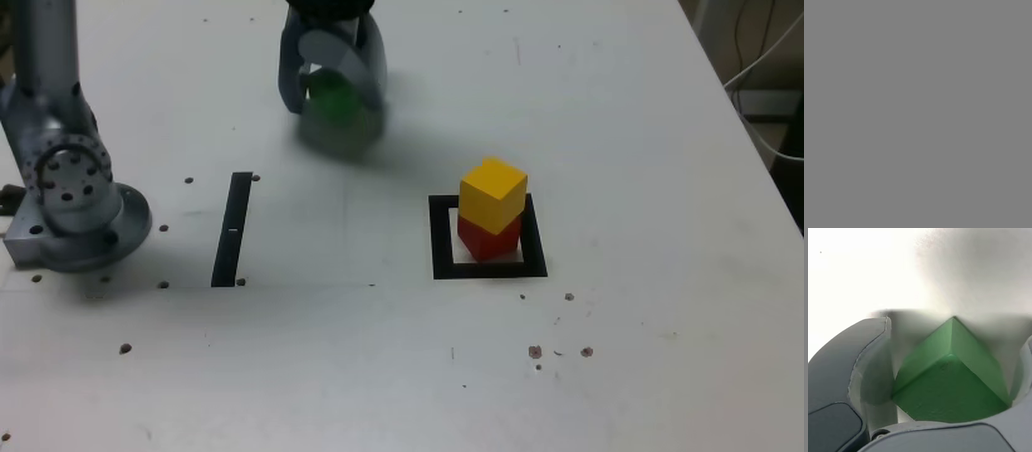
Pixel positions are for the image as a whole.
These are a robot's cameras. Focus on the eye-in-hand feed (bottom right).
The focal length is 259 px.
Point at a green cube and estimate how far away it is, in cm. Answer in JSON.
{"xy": [949, 377], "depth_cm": 11.6}
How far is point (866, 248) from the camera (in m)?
0.14
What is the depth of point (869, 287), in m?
0.15
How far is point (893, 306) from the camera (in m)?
0.15
